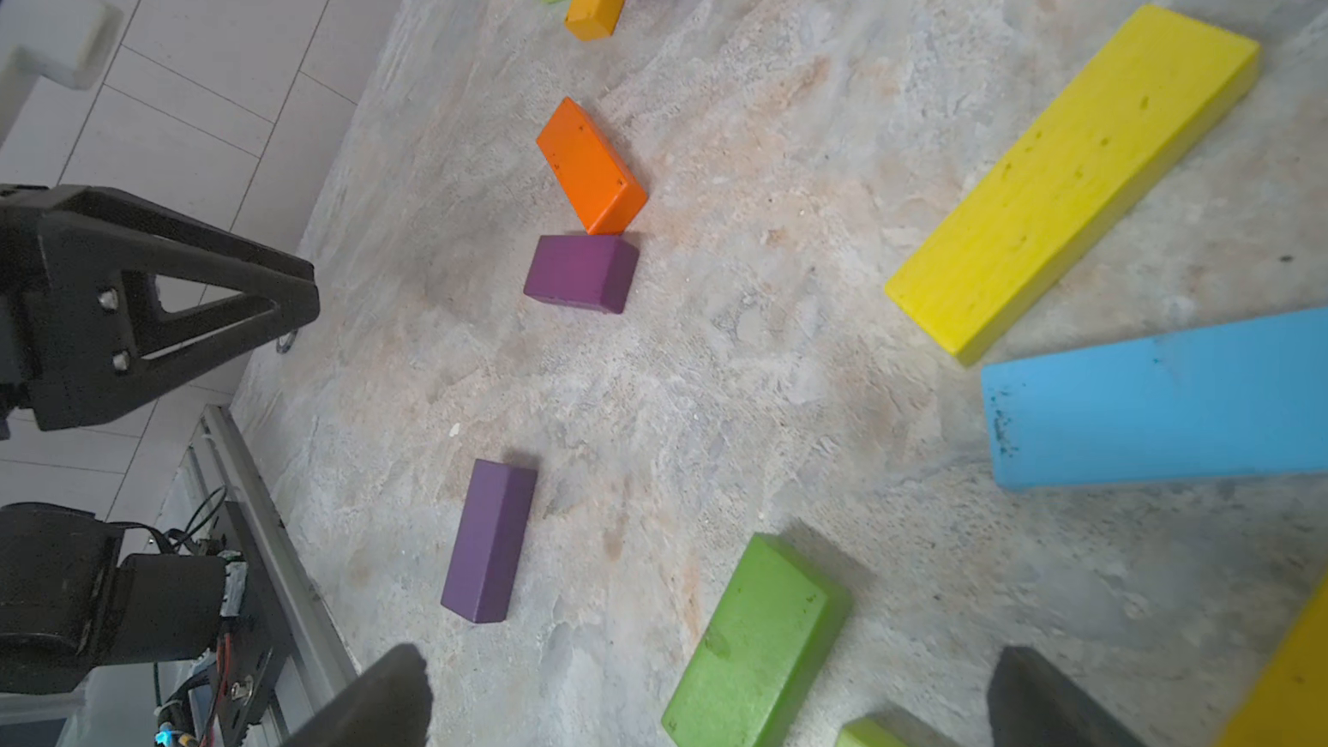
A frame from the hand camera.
Q1. I'm wondering how far the green block seen at <782, 608> is from the orange block seen at <599, 183>. Report lengths in centimetres. A rough figure will do. Say it as you would aloud.
A1. nineteen centimetres

Q2. For a two-finger grasp, how wide is the yellow block seen at <1171, 72>, in centimetres? A rough figure will do. Say it as you would aloud.
A2. three centimetres

Q3. Is the orange block seen at <599, 183> nearer to the camera than the yellow block seen at <1171, 72>, or the other way round?
A3. the yellow block

Q4. What's the distance from my viewpoint to the green block seen at <782, 608>, in centimetres? A rough figure will do. Say it as you would aloud.
A4. sixteen centimetres

